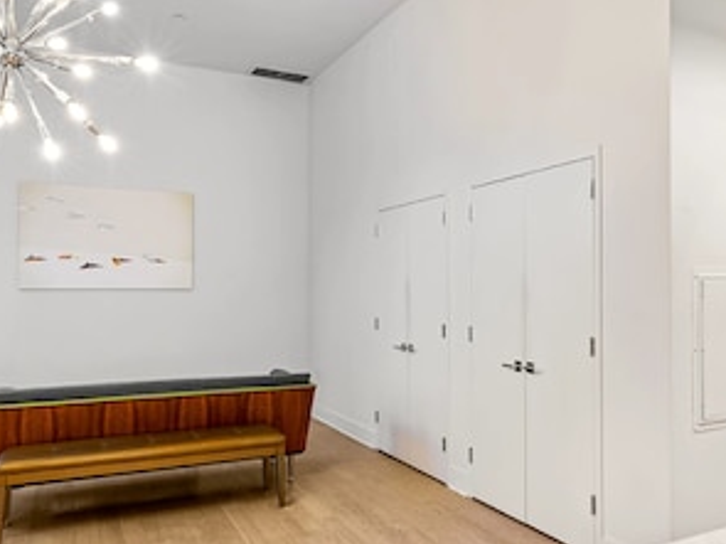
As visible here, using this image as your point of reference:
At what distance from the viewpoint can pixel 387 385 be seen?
5.72 metres

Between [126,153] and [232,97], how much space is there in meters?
1.20

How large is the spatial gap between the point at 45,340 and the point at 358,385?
2.89m

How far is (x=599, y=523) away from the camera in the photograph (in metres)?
3.29

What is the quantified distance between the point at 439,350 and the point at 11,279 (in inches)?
161

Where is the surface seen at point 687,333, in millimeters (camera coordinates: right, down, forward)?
(1488, 281, 2944)

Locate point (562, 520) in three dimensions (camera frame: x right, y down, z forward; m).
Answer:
(1.09, 1.34, 3.56)

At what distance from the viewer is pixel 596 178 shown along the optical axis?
3369 mm

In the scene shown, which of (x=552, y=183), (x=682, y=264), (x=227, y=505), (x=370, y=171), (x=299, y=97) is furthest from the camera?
(x=299, y=97)

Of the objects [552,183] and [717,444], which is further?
[552,183]

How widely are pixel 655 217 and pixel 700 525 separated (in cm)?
144

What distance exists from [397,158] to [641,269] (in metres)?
2.78

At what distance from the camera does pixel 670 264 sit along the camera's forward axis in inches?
116

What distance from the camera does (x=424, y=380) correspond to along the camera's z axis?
5114mm

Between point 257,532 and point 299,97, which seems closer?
point 257,532

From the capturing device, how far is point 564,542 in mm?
3541

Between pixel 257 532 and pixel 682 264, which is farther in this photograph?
pixel 257 532

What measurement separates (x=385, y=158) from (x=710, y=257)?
3.17m

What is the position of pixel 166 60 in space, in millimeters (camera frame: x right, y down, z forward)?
(-1805, -2010, 6945)

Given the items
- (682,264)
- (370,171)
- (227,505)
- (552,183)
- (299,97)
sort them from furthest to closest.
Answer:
(299,97), (370,171), (227,505), (552,183), (682,264)

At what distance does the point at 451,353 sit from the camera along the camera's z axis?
4734mm

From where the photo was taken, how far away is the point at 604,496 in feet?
10.8

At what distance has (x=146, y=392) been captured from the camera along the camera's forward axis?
4521 millimetres
